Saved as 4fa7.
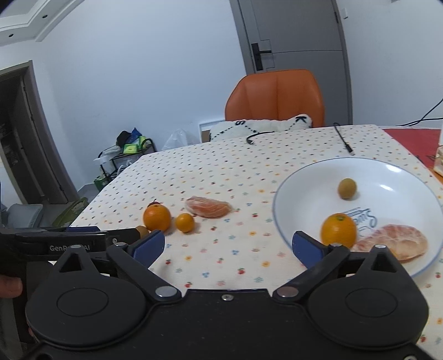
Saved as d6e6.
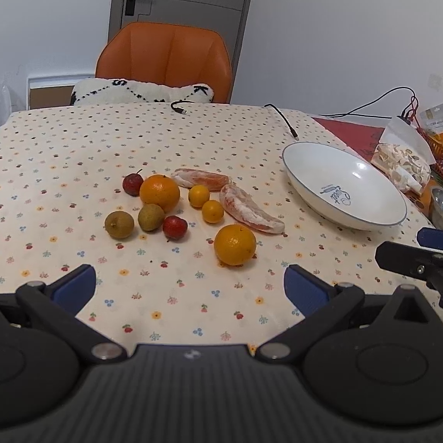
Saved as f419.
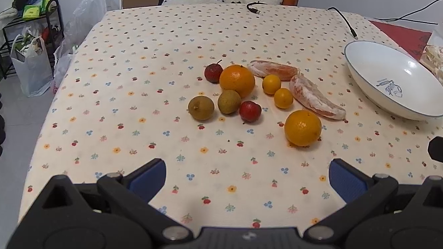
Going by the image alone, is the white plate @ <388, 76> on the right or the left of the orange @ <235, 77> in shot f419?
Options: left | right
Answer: right
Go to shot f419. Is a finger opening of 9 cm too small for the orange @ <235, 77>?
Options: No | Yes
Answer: No
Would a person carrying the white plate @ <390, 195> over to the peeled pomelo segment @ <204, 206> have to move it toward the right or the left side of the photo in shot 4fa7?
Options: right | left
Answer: left
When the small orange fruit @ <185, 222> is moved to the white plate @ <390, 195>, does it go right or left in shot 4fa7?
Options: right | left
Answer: right
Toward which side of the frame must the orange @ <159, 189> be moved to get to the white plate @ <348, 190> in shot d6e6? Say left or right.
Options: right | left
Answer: right
